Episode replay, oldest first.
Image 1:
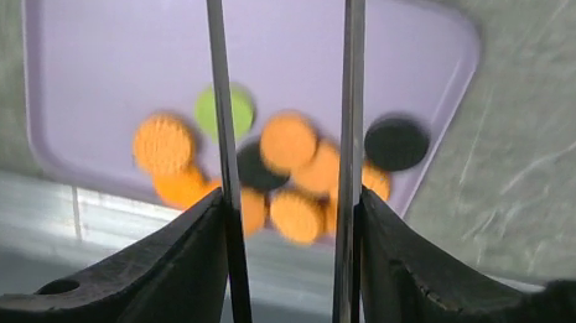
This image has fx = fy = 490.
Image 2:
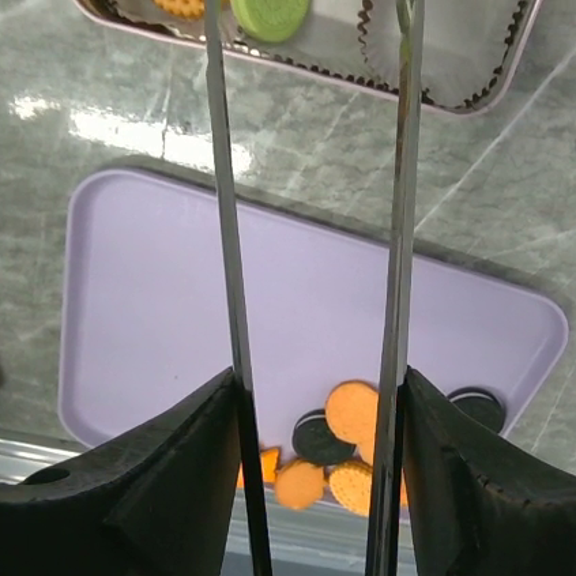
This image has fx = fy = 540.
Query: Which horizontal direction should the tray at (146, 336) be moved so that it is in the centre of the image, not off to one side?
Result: right
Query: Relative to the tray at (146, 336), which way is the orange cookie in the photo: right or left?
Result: right
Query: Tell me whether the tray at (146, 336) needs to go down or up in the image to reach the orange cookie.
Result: down
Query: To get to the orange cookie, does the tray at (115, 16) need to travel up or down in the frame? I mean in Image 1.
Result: down
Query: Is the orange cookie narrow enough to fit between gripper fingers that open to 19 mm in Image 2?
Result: Nope
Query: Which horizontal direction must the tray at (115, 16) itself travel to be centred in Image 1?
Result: right
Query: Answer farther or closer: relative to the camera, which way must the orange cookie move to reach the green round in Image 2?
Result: closer
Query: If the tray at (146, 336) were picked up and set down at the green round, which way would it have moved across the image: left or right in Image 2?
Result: right
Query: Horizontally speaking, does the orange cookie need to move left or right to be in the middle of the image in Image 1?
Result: right
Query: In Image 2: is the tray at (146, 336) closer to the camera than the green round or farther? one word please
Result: farther
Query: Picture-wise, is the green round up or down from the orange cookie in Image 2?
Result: up
